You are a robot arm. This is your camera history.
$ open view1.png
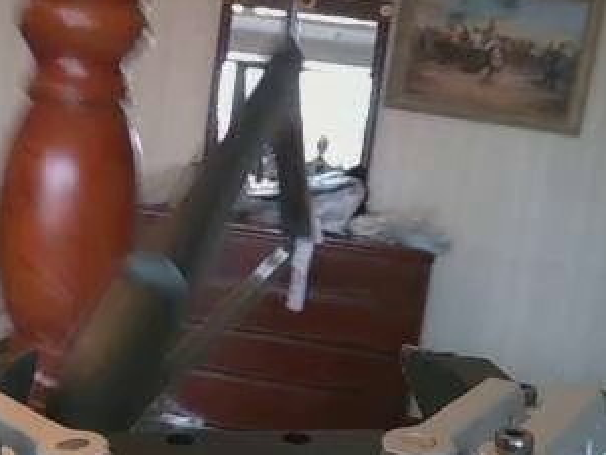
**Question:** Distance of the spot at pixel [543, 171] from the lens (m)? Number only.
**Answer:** 3.56

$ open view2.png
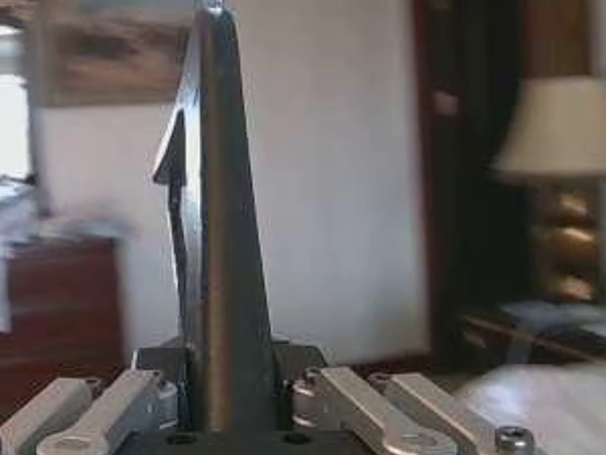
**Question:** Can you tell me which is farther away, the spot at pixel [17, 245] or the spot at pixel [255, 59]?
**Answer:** spot at pixel [255, 59]

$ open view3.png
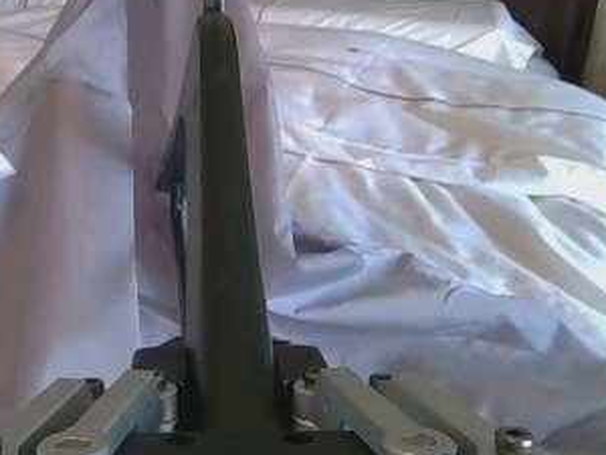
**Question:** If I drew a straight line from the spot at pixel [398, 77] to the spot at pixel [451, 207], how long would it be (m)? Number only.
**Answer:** 0.33

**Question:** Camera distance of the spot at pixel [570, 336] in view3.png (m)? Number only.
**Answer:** 0.53

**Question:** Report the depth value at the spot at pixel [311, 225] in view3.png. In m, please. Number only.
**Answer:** 0.79

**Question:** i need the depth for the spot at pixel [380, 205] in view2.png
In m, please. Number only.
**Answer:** 4.02

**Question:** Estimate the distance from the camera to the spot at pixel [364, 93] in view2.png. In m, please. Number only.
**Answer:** 3.93

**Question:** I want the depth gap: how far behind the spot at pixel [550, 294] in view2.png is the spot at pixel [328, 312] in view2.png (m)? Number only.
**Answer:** 1.03

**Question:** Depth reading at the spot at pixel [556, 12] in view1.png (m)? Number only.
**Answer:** 3.47

